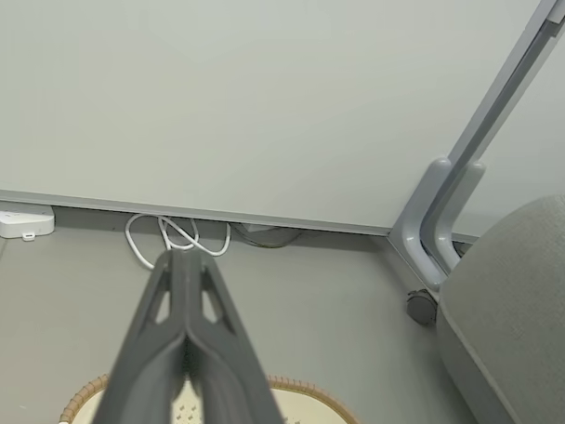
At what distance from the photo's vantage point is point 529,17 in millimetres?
749

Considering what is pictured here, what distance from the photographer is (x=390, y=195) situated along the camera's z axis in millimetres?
900

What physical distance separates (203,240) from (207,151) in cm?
19.8

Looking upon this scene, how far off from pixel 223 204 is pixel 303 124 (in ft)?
0.632

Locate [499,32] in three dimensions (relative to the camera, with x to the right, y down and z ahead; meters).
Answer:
(0.320, -0.269, 0.750)

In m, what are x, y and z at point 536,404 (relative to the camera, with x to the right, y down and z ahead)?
(0.284, 0.218, 0.552)

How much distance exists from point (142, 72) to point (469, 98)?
1.741 ft

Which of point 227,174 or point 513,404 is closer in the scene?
point 513,404

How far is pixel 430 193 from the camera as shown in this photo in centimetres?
91.5

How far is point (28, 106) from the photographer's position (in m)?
0.604

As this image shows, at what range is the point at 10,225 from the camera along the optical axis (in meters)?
0.687

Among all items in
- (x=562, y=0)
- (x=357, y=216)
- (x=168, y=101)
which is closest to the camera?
(x=168, y=101)

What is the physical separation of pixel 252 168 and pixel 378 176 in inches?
9.33

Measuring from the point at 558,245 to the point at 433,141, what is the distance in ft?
1.030

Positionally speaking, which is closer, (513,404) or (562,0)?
(513,404)

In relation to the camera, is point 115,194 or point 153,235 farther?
point 153,235

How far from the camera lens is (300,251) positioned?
0.934 metres

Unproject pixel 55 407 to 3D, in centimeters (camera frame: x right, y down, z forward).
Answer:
(-27.4, 24.0, 50.0)

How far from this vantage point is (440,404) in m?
0.726

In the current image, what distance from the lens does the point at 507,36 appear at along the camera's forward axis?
2.488 feet

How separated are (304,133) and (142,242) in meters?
0.341

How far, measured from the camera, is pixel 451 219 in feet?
3.200

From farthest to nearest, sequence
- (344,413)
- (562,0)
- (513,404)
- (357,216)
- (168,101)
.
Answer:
(357,216), (562,0), (168,101), (513,404), (344,413)
